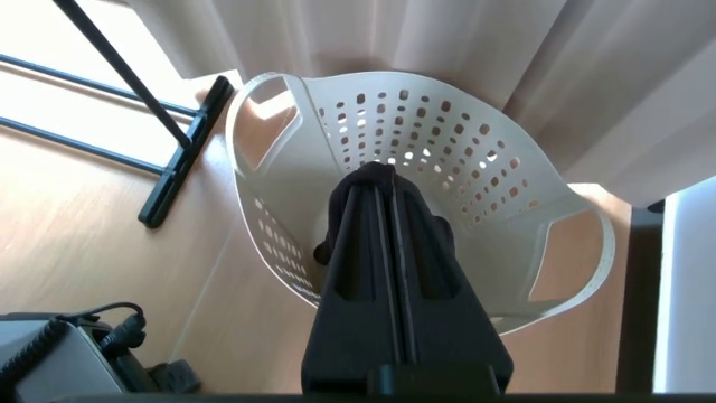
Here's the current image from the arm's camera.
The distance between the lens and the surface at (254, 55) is 0.742 m.
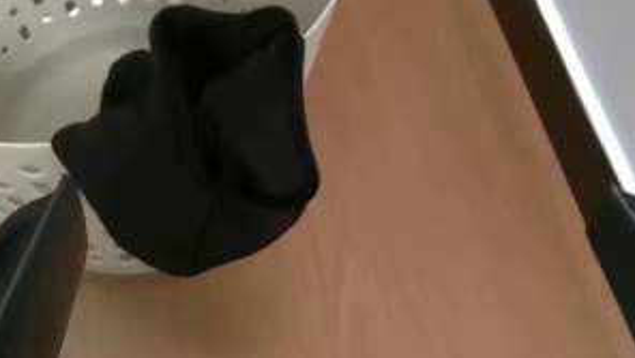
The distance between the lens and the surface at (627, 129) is 0.740 m.
